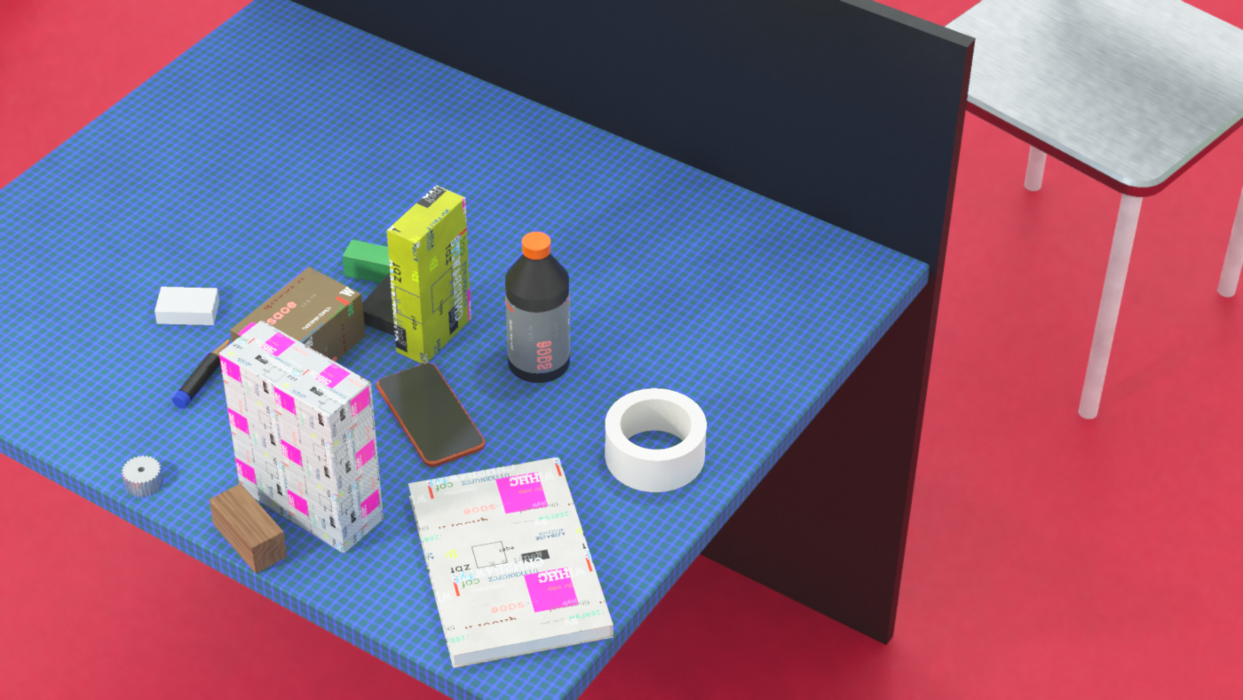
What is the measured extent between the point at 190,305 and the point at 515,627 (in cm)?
60.2

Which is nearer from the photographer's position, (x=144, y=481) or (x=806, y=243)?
(x=144, y=481)

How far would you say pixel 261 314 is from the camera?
8.365ft

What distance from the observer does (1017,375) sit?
357.6 centimetres

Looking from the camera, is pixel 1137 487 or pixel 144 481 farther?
pixel 1137 487

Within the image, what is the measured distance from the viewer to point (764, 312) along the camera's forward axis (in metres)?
2.657

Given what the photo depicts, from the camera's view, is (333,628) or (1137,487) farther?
(1137,487)

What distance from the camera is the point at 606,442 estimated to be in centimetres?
245.8

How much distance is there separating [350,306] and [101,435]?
30.2cm

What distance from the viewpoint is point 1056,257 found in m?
3.777

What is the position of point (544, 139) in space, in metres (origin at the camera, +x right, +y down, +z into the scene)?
(-0.095, -0.260, 2.882)

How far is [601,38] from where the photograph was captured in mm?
2804

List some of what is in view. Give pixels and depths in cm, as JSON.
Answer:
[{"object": "block", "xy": [248, 528], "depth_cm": 235.8}, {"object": "box", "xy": [430, 274], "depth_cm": 251.8}]

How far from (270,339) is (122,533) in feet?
3.600

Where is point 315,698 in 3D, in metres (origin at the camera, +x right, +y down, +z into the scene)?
(-0.409, 0.466, 3.114)

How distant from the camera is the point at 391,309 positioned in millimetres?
2623

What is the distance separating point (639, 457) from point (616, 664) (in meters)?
0.803

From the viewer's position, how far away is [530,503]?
2413mm
